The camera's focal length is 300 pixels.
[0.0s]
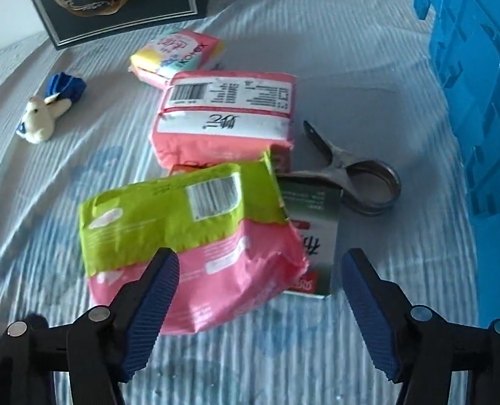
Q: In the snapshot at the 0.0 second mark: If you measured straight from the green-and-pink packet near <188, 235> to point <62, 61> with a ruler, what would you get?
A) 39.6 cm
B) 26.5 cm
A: A
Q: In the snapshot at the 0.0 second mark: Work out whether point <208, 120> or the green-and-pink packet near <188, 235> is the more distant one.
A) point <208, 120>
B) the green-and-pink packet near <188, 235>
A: A
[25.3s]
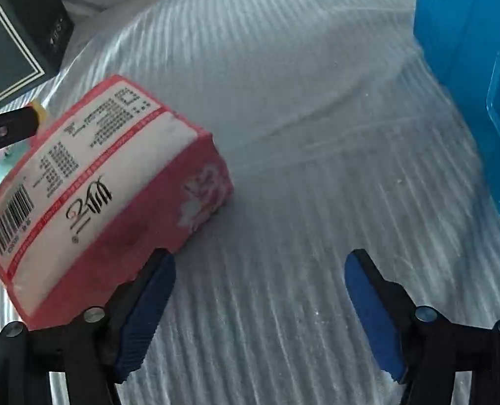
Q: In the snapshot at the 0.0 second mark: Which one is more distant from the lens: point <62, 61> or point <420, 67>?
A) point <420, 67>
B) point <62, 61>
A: B
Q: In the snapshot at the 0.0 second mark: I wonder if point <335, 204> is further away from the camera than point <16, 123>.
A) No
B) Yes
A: A
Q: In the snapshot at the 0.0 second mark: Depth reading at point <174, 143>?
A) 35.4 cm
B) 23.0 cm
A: B
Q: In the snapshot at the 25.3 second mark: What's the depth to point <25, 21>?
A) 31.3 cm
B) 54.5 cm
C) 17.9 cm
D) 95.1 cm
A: C
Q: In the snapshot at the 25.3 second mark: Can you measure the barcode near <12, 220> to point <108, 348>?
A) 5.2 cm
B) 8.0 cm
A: B
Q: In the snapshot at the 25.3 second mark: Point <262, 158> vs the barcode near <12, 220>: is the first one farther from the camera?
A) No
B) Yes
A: B
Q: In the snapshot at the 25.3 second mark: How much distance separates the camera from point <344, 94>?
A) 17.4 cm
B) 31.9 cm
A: A
